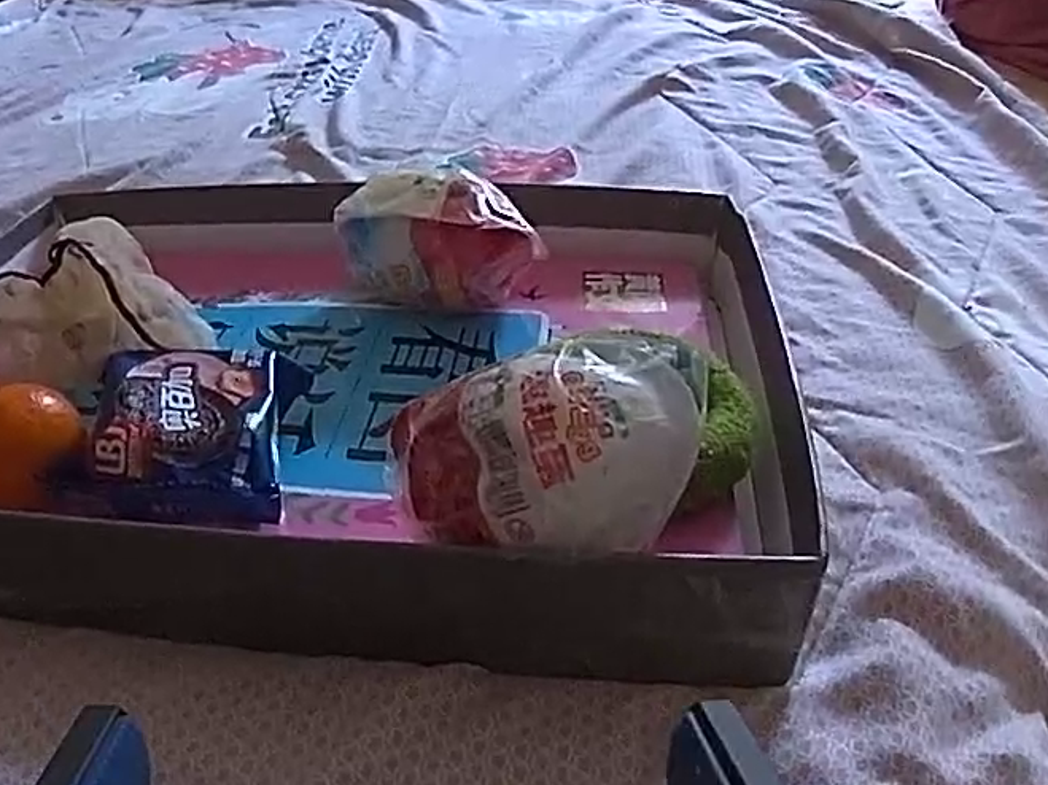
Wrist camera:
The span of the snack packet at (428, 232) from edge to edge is 4.9 centimeters.
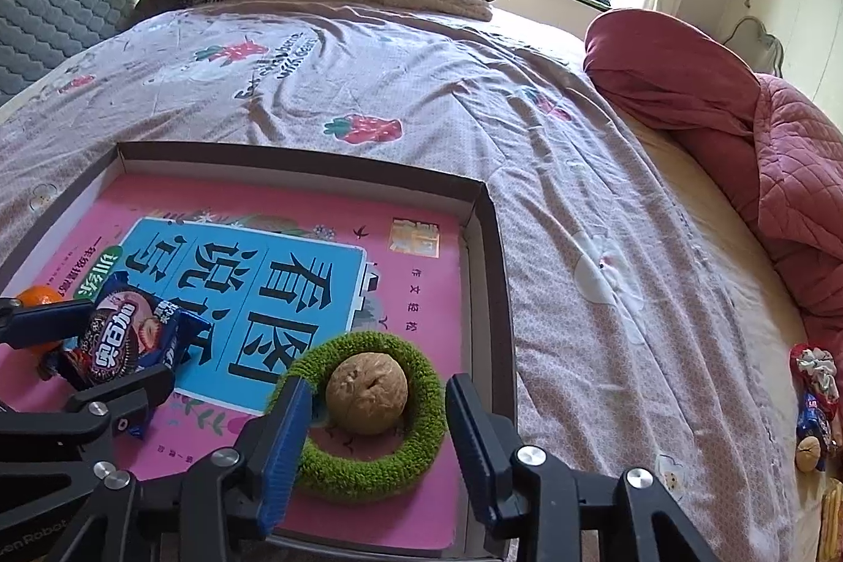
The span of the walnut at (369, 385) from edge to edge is 3.3 centimeters.
